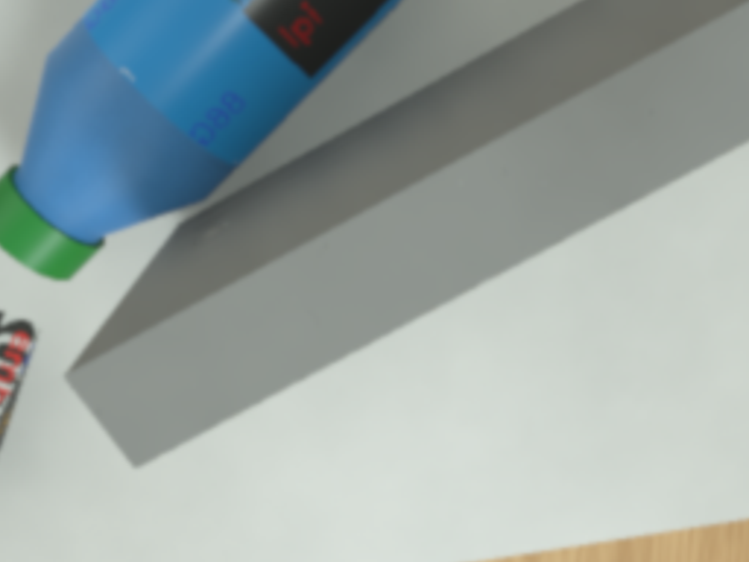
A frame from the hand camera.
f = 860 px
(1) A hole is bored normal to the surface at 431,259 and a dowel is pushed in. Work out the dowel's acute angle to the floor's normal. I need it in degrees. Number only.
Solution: 0
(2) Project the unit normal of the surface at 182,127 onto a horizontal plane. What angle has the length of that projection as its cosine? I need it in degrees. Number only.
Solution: 68
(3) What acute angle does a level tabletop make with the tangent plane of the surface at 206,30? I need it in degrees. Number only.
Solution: 2
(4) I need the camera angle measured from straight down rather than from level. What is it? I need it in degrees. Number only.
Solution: 16
